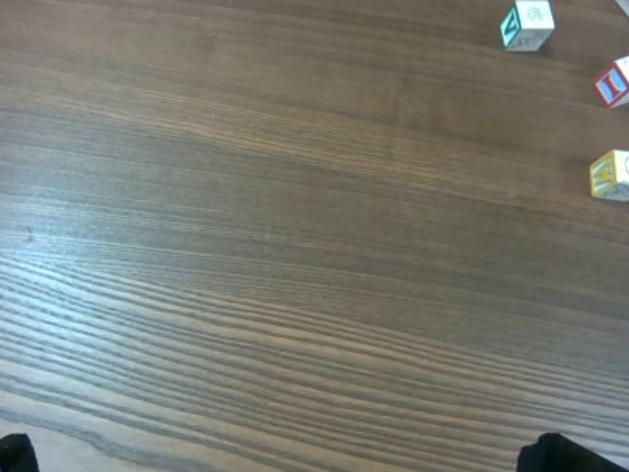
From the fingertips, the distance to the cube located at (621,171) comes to 0.420 metres.
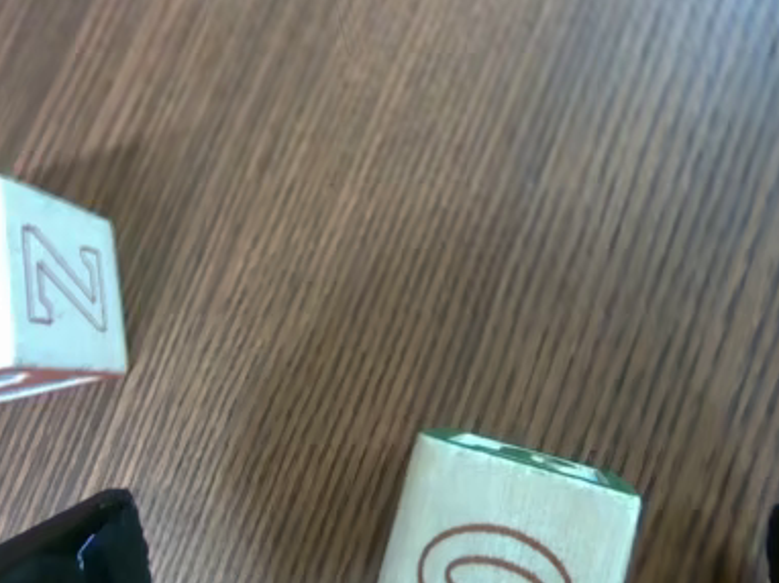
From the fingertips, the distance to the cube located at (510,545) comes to 0.012 metres.
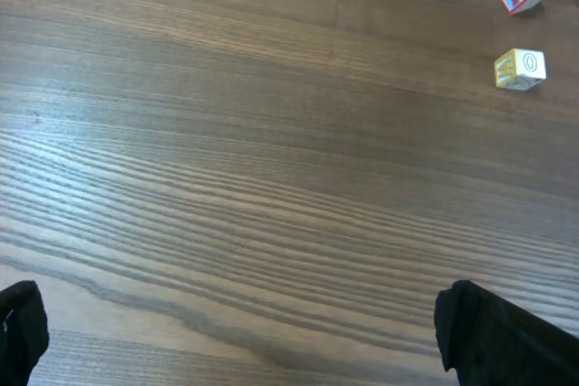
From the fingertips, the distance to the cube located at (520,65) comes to 0.420 metres.
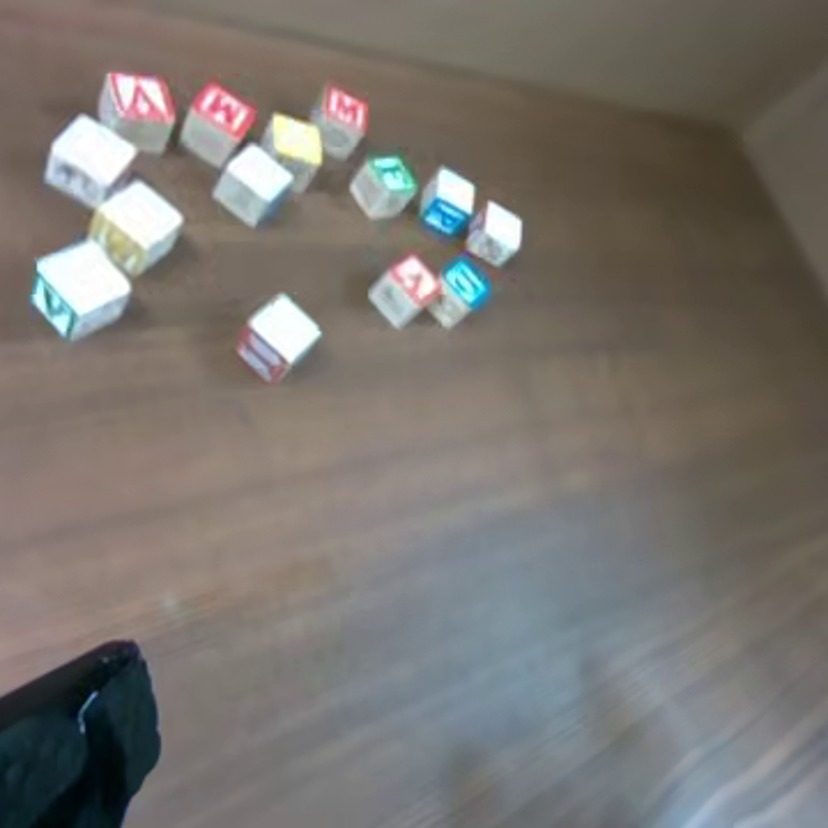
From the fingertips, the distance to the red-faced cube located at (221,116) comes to 0.448 metres.
